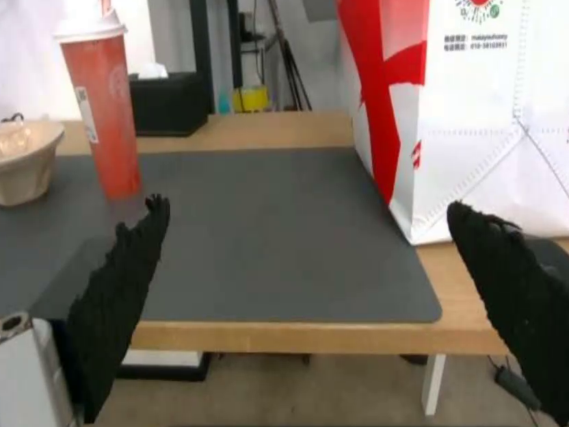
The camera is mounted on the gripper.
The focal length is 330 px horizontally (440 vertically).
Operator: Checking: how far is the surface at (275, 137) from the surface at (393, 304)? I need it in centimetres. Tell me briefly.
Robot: roughly 46.8 centimetres
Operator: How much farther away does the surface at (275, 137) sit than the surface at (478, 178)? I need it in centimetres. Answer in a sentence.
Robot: That's about 36.8 centimetres.
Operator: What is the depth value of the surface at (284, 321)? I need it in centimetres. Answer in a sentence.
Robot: That's 29.2 centimetres.
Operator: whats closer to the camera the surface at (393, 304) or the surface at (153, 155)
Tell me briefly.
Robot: The surface at (393, 304).
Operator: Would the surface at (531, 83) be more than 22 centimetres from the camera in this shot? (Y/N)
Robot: Y
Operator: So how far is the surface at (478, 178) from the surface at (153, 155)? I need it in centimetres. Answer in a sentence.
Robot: I get 55.8 centimetres.
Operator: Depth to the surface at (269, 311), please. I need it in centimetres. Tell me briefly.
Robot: 30.0 centimetres, roughly.
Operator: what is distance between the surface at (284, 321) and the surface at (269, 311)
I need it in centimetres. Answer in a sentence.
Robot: The distance is about 1.7 centimetres.
